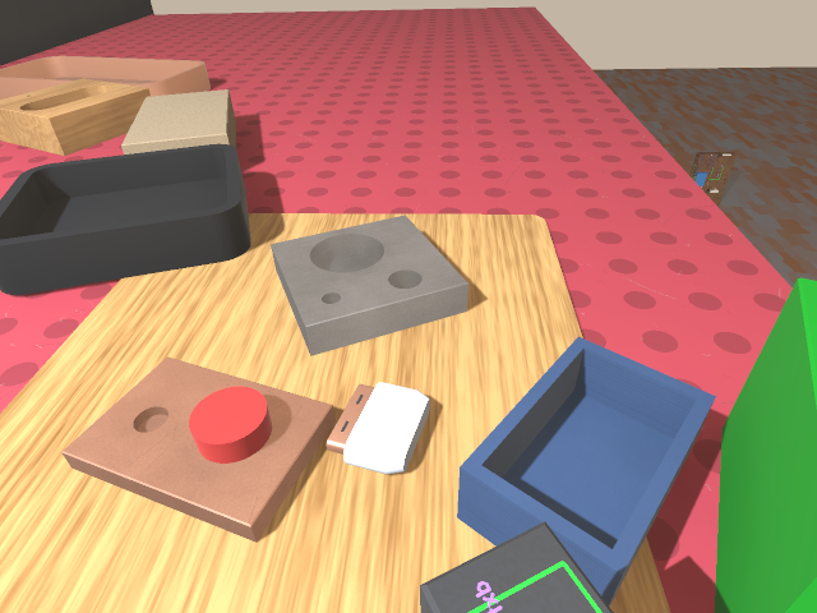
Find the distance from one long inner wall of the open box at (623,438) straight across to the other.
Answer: 1.7 in.
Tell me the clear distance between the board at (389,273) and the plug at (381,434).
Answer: 1.3 in.
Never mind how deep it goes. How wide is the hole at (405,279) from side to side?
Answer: 0.7 in.
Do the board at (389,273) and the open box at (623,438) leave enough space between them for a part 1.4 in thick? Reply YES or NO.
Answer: YES.
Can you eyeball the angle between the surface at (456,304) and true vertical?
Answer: 0 degrees.
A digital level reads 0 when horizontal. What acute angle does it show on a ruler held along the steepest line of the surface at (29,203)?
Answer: 90 degrees.
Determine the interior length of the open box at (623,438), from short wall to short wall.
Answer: 2.8 in.
